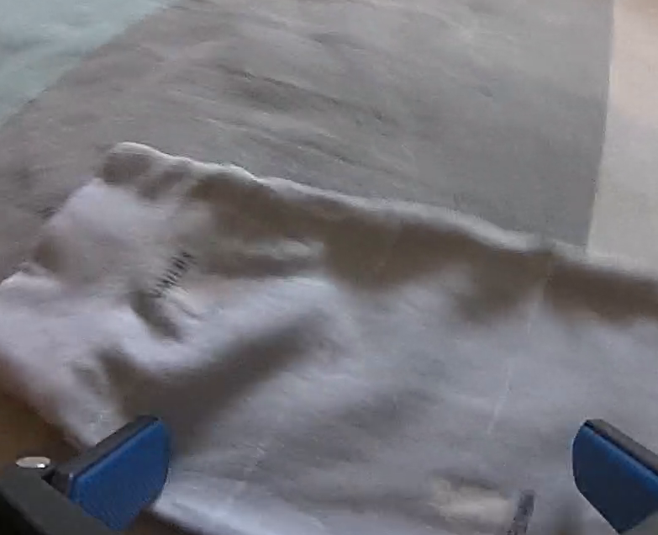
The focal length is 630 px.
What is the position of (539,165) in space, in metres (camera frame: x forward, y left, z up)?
(0.235, -0.082, 0.041)

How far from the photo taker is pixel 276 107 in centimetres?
25.1

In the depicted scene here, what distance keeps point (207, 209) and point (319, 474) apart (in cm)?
8.7

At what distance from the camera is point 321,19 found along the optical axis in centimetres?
30.7

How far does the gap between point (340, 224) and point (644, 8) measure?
33.7 cm

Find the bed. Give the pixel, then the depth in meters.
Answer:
[396,46], 0.291 meters

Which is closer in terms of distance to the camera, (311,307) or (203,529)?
(203,529)

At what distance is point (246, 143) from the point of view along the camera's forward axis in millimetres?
234

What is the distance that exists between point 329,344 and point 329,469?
0.037 meters

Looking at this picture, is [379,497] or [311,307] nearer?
[379,497]

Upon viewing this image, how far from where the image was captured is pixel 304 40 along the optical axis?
290mm

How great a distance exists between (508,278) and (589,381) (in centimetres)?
4.1

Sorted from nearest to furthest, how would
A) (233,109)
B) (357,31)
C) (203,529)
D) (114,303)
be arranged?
(203,529) → (114,303) → (233,109) → (357,31)

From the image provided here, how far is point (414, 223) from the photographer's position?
196mm

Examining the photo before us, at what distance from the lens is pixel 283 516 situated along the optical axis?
0.139 metres

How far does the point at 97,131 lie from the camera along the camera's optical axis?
0.778 ft

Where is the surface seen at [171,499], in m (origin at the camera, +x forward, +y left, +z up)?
(0.139, 0.038, -0.055)

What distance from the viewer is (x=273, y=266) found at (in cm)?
18.6
